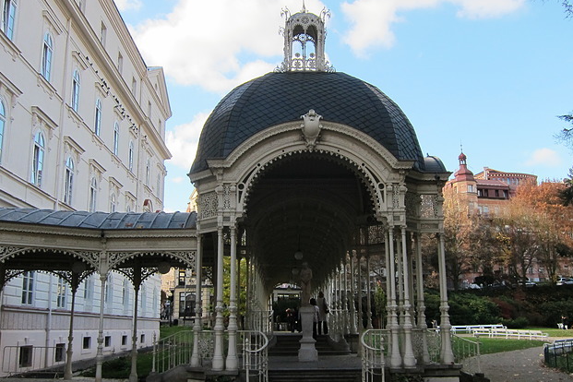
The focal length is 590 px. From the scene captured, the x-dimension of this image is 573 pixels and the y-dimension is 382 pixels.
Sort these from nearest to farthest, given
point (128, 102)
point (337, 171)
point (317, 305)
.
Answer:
point (337, 171) → point (317, 305) → point (128, 102)

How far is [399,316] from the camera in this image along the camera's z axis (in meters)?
15.5

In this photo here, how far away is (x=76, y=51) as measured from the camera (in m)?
27.4

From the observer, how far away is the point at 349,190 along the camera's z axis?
58.4ft

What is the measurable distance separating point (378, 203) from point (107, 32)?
24.6 metres

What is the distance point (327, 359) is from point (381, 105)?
7.39 metres

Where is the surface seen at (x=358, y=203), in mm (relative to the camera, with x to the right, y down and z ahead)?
(2200, 381, 17934)

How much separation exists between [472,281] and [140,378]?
221 ft

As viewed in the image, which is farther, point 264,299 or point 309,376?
point 264,299

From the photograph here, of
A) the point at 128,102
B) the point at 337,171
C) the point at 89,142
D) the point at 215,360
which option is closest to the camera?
the point at 215,360

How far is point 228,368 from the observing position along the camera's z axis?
1323cm

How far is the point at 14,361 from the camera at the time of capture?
66.1 feet

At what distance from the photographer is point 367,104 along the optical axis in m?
15.7

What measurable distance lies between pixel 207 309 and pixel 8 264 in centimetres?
3748

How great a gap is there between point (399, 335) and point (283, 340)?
24.5 ft

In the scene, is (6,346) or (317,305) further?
(317,305)

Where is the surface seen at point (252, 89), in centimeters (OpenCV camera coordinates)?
(-94, -281, 1628)

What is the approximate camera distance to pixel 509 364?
70.7ft

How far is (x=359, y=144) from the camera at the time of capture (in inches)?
556

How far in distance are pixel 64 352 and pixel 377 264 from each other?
32.3 m

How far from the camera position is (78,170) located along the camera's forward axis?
1096 inches

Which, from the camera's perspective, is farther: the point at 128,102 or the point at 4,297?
the point at 128,102

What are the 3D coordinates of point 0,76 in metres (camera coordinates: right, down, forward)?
(-9.33, -3.75, 19.42)
